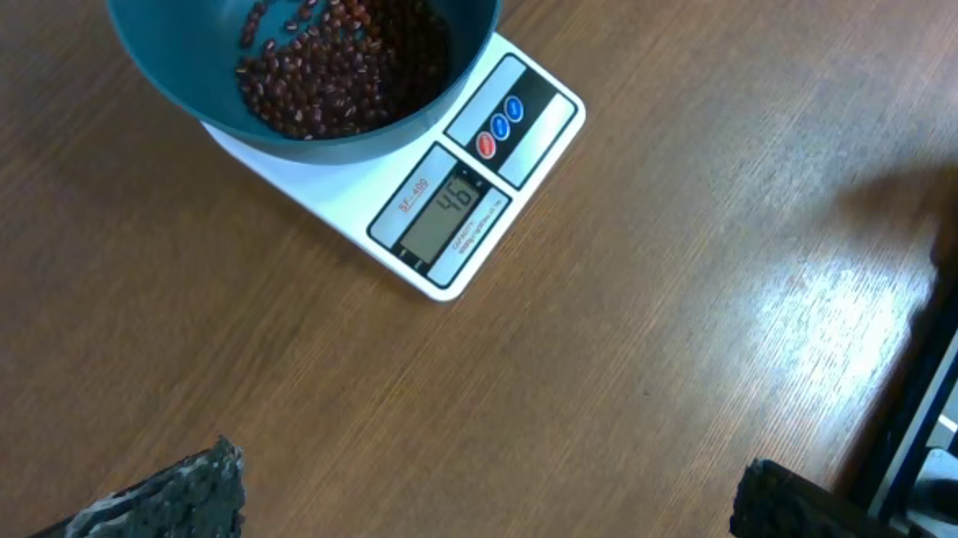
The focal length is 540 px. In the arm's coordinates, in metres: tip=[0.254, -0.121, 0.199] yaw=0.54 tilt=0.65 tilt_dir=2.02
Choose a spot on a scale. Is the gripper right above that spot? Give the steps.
Scale: pixel (425, 204)
Spot straight below the gripper: (471, 425)
Error right in the image ≈ -0.028 m
Error up in the image ≈ 0.123 m
Image right, in the arm's axes = (cos(yaw), sin(yaw)) = (cos(0.54), sin(0.54)) = (0.858, 0.514)
Image up, in the arm's axes = (-sin(yaw), cos(yaw)) = (-0.514, 0.858)
Move = error right × image right + error up × image up = -0.028 × (0.858, 0.514) + 0.123 × (-0.514, 0.858) = (-0.087, 0.091) m
New position = tip + move = (0.254, -0.121) + (-0.087, 0.091) = (0.167, -0.030) m
Distance to move = √((-0.087)² + 0.091²) = 0.126 m
Lined up (within 0.02 m)? 0.126 ≥ 0.02, so no
